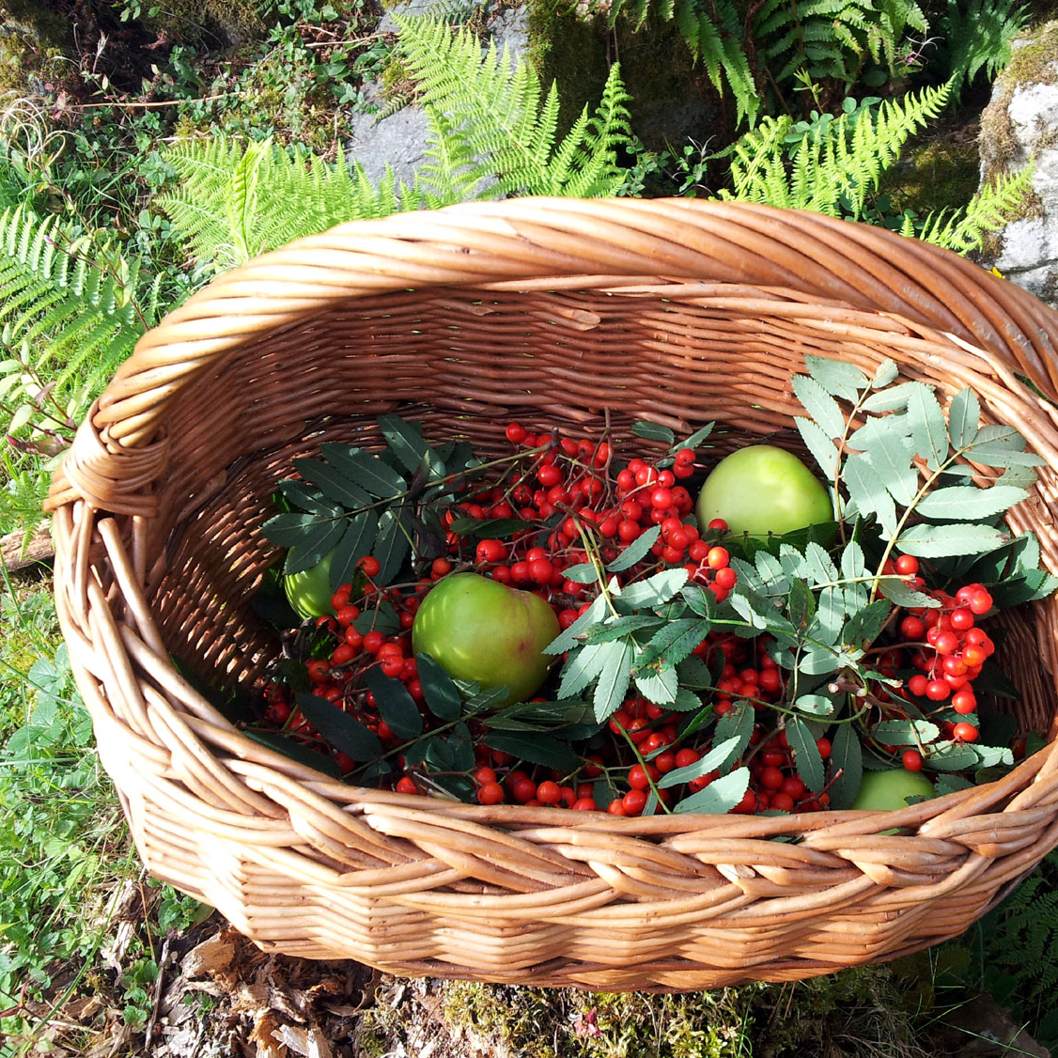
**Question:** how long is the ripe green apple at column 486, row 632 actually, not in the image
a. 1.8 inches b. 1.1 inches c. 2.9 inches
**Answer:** c

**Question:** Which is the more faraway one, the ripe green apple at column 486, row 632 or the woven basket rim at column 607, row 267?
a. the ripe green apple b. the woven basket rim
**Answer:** a

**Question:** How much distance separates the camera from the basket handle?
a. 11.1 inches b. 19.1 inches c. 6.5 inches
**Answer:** b

